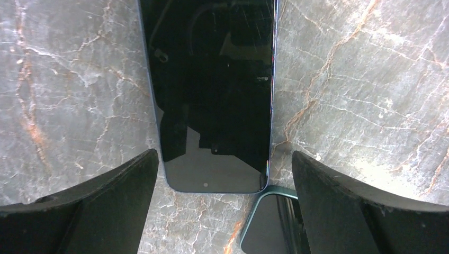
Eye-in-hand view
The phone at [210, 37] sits 2.9 in from the gripper's fingertips.
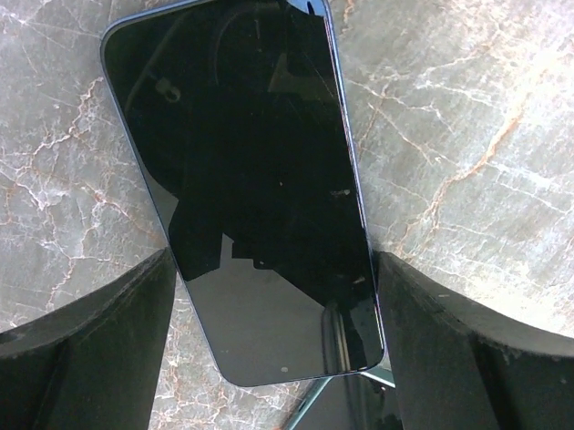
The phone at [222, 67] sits 2.8 in from the gripper's fingertips.
